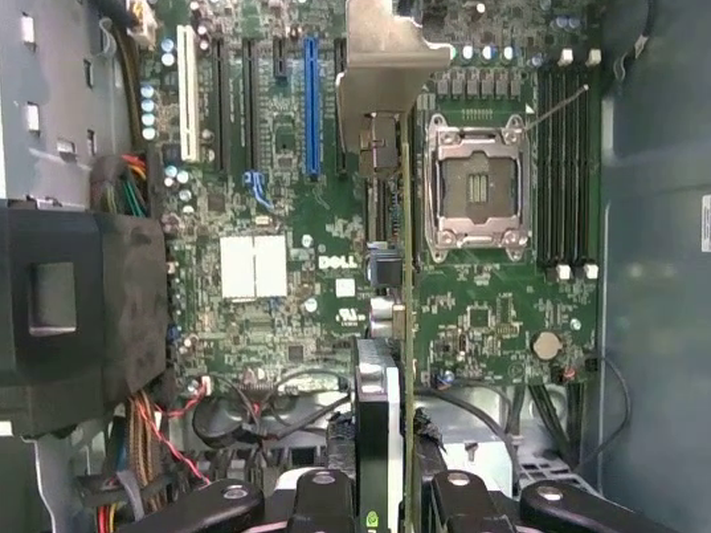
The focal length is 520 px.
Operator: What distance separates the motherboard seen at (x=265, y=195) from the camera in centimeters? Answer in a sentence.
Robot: The photo places the motherboard seen at (x=265, y=195) at a depth of 36.2 centimeters.
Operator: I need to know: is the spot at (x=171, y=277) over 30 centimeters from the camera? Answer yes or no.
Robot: yes
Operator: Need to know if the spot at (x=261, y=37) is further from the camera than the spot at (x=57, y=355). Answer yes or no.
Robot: yes
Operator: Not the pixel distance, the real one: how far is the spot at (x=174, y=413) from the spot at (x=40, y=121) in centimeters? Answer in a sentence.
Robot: From the spot at (x=174, y=413) to the spot at (x=40, y=121) it is 18.9 centimeters.
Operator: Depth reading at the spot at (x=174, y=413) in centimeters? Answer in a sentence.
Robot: Along the camera's viewing axis, the spot at (x=174, y=413) is 33.4 centimeters out.
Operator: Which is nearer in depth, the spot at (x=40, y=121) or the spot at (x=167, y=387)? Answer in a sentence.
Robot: Of the spot at (x=167, y=387) and the spot at (x=40, y=121), the one nearer the lens is the spot at (x=40, y=121).
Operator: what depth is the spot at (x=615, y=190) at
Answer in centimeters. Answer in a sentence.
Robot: The camera sees the spot at (x=615, y=190) at a depth of 36.2 centimeters.
